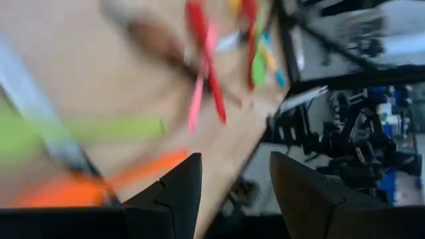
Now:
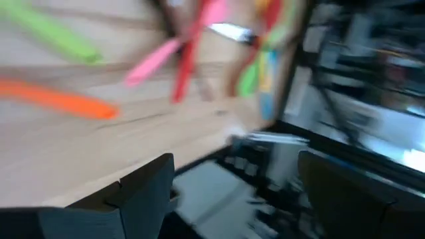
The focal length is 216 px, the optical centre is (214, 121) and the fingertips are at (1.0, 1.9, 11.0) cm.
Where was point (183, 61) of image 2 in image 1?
[212, 90]
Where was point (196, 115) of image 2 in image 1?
[237, 118]
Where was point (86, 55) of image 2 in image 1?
[158, 129]
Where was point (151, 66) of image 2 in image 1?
[196, 109]
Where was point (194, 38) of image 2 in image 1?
[211, 69]
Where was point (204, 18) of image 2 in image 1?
[208, 49]
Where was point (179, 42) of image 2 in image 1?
[202, 79]
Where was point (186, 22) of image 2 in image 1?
[198, 62]
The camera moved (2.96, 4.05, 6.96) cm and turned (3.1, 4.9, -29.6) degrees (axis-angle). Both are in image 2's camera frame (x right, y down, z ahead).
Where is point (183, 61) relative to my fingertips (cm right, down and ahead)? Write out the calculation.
Same point in image 1: (212, 90)
Lens distortion: small
Without the rotation = (212, 90) rotated by (-3.1, -4.9, 29.6) degrees = (207, 100)
Parallax in y = 100 - 61 = 39 px
Pixels from centre = 100 - 121 = -21 px
Depth = (focal length * move down - pixels from centre * move ahead) / parallax = (216 * 4.05 - (-21) * 6.96) / 39 = (874.8 - (-146.16)) / 39 = 1020.96 / 39 = 26.2 cm
Right of the camera = (x - centre x) * depth / focal length = (183 - 214) * 26.2 / 216 = -3.8 cm
Down from the camera = (y - centre y) * depth / focal length = (61 - 121) * 26.2 / 216 = -7.3 cm
Offset = (right, down, depth) - fingertips = (-3.8, -7.3, 26.2) - (1.0, 1.9, 11.0) = (-4.8, -9.2, 15.2) cm
Between the fingers? no
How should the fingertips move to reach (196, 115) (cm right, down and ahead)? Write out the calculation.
Same point in image 1: (237, 118)
Lens distortion: small
Without the rotation = (237, 118) rotated by (-3.1, -4.9, 29.6) degrees = (215, 136)
Parallax in y = 136 - 115 = 21 px
Pixels from centre = 136 - 121 = 15 px
Depth = (focal length * move down - pixels from centre * move ahead) / parallax = (216 * 4.05 - 15 * 6.96) / 21 = (874.8 - 104.4) / 21 = 770.4 / 21 = 36.7 cm
Right of the camera = (x - centre x) * depth / focal length = (196 - 214) * 36.7 / 216 = -3.1 cm
Down from the camera = (y - centre y) * depth / focal length = (115 - 121) * 36.7 / 216 = -1.0 cm
Offset = (right, down, depth) - fingertips = (-3.1, -1.0, 36.7) - (1.0, 1.9, 11.0) = (-4.1, -2.9, 25.7) cm
Between the fingers? no
